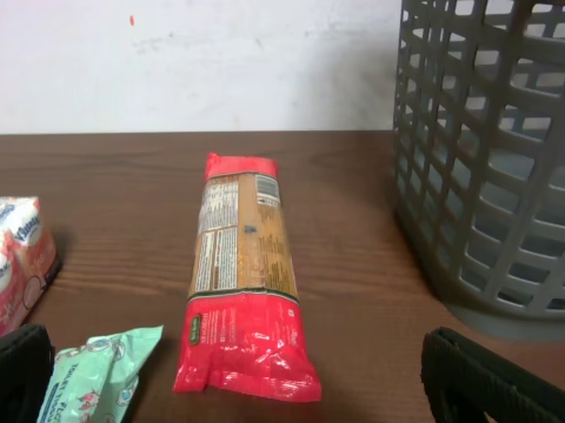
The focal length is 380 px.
the mint packet L/R of the gripper - Left.
jaws-to-red pasta package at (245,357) translation - Right by 1 cm; down by 12 cm; forward by 11 cm.
end effector to the mint packet axial - 7 cm.
the mint packet above/below tool axis (wrist cam) - Down by 11 cm.
